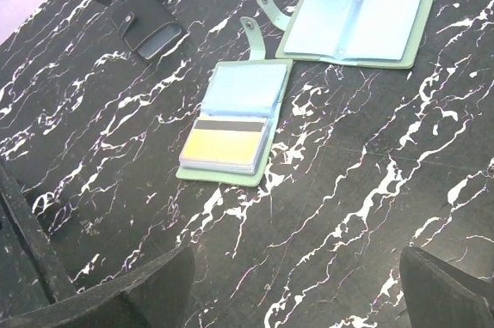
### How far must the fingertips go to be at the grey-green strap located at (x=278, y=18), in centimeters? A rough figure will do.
40 centimeters

